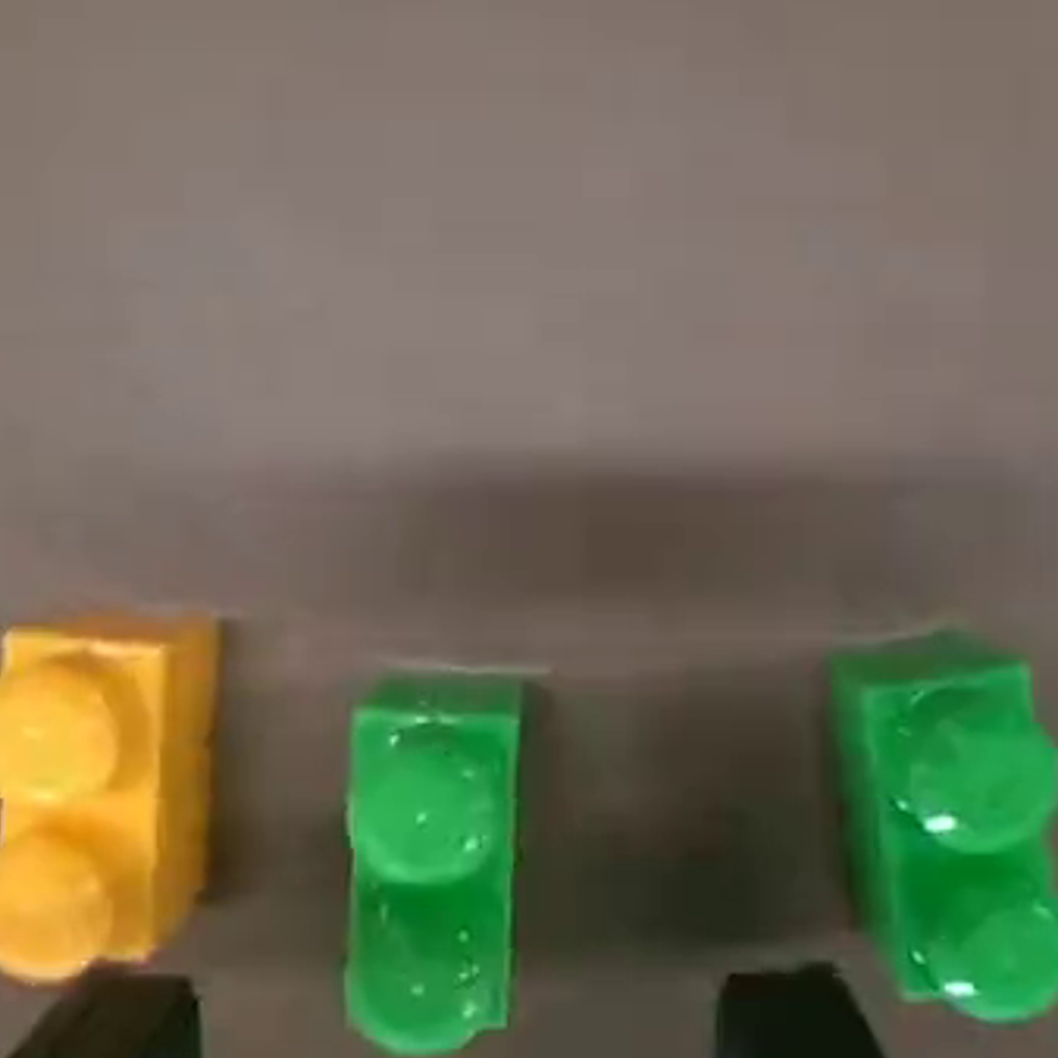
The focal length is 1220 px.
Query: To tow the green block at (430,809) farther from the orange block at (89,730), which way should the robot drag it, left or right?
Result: Right
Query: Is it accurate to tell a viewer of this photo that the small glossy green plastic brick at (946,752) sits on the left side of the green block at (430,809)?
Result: No
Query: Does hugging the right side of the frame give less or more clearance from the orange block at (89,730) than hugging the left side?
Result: More
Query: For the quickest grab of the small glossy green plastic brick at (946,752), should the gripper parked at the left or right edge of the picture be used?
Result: Right
